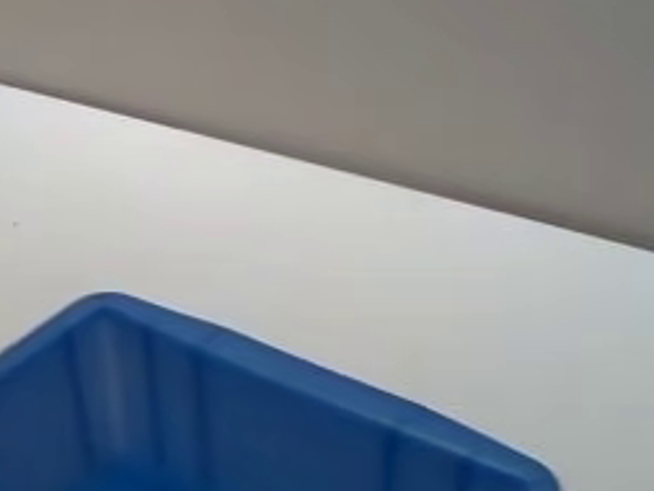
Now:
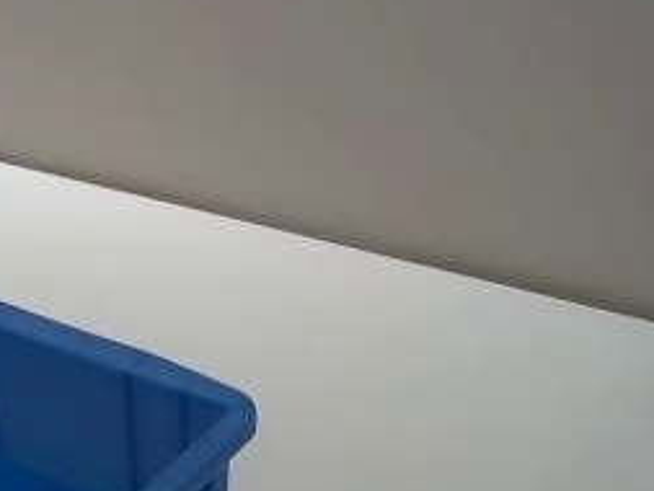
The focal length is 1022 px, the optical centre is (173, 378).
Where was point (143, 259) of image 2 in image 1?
[357, 249]
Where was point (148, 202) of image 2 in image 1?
[355, 178]
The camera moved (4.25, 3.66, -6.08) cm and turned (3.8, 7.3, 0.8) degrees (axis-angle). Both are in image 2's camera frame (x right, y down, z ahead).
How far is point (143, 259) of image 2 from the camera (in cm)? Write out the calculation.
In image 1: (357, 249)
Lens distortion: small
Without the rotation = (357, 249) rotated by (-3.8, -7.3, -0.8) degrees = (223, 317)
Disparity in x = 223 - 143 = 80 px
Pixels from centre = 223 - 173 = 50 px
Depth = (focal length × move right - pixels from centre × move ahead) / disparity = (1022 × 4.25 - 50 × (-6.08)) / 80 = (4343.5 - (-304)) / 80 = 4647.5 / 80 = 58.1 cm
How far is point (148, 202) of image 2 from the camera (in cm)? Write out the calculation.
In image 1: (355, 178)
Lens distortion: small
Without the rotation = (355, 178) rotated by (-3.8, -7.3, -0.8) degrees = (219, 248)
Disparity in x = 219 - 148 = 71 px
Pixels from centre = 219 - 173 = 46 px
Depth = (focal length × move right - pixels from centre × move ahead) / disparity = (1022 × 4.25 - 46 × (-6.08)) / 71 = (4343.5 - (-279.68)) / 71 = 4623.18 / 71 = 65.1 cm
